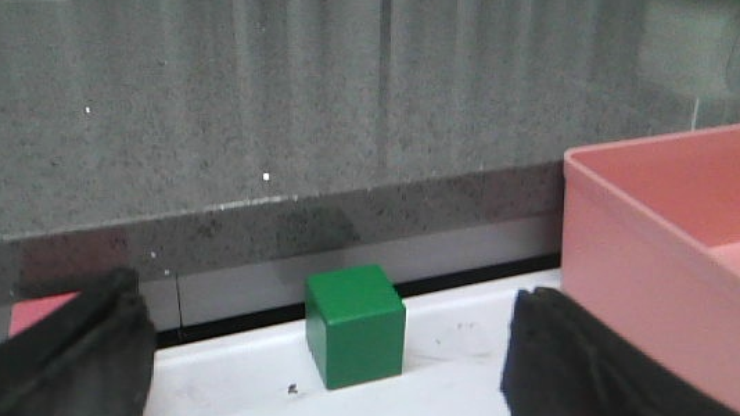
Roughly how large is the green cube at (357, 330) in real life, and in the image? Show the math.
Actual span ~ 6.6 cm
Endpoints: (346, 269), (366, 381)
Apparent span = sqrt((366 - 346)**2 + (381 - 269)**2) = 114 px
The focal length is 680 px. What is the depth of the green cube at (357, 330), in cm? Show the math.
Depth = focal length * actual span / apparent span = 680 * 6.6 / 114 = 39.4 cm
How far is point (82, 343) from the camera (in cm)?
8.7
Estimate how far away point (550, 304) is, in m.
0.10
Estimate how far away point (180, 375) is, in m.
0.41
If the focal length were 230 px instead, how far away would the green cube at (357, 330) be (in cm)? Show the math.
Depth = focal length * actual span / apparent span = 230 * 6.6 / 114 = 13.3 cm
